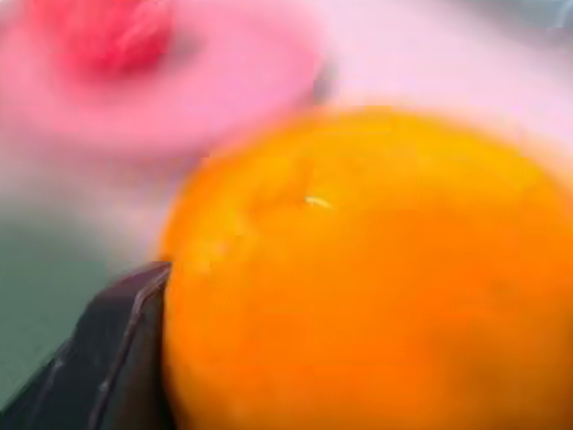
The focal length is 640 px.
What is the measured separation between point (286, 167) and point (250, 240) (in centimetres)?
1.1

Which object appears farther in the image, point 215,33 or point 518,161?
point 215,33

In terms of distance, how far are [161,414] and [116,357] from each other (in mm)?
13

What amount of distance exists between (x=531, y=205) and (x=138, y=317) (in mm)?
49

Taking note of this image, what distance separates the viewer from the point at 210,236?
79 mm

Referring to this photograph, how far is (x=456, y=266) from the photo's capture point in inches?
2.79

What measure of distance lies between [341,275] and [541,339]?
0.078 ft

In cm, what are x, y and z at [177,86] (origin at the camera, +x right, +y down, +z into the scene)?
(-5.9, -7.0, 35.4)

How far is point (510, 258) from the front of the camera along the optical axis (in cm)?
7.3

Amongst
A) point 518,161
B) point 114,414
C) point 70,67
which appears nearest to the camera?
point 114,414

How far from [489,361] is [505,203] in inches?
0.77

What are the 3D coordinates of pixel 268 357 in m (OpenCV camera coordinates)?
(-0.002, 0.016, 0.070)

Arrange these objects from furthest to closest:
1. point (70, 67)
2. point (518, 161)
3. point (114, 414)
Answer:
point (70, 67), point (518, 161), point (114, 414)

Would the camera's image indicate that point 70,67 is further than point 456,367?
Yes

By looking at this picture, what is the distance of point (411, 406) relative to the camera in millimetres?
66

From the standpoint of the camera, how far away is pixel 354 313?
0.07 meters

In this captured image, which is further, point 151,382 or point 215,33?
point 215,33

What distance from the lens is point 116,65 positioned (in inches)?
13.23

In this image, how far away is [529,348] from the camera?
0.229 feet

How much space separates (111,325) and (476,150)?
0.05 meters

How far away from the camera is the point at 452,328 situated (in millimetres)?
68

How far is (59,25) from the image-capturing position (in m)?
0.32

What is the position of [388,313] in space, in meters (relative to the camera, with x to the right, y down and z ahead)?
(0.011, 0.011, 0.069)
